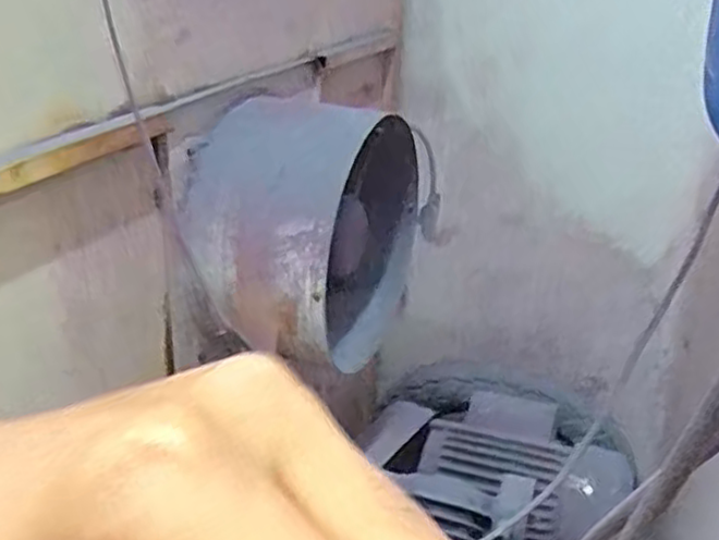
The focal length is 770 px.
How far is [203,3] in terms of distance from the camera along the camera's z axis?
0.770 meters

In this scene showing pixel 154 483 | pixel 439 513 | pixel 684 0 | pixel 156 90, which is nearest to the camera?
pixel 154 483

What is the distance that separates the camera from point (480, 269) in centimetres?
146.6

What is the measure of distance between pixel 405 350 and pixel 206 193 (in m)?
0.820

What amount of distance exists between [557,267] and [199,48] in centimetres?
87.1

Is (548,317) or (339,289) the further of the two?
(548,317)

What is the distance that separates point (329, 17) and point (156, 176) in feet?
1.315

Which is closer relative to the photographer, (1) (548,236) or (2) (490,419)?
(2) (490,419)

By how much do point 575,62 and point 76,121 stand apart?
3.113ft

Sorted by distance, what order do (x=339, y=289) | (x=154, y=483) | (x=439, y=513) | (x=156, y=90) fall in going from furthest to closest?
1. (x=339, y=289)
2. (x=439, y=513)
3. (x=156, y=90)
4. (x=154, y=483)

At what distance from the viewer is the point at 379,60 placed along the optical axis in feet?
3.809

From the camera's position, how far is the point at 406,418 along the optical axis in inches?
46.75

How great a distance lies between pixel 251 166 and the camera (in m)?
0.785

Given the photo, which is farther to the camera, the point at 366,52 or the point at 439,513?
the point at 366,52

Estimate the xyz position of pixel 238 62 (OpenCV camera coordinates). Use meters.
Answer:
(-0.133, -0.228, 0.843)

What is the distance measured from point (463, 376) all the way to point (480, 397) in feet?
0.158

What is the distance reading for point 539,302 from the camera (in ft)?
4.801

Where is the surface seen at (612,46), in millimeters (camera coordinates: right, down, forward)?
(429, -379, 1299)

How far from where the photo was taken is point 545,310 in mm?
1467

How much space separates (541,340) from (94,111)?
3.445ft

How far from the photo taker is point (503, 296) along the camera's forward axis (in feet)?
4.850

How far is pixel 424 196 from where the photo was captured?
0.986 metres

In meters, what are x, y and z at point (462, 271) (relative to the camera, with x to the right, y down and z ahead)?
(0.198, 0.003, 1.474)
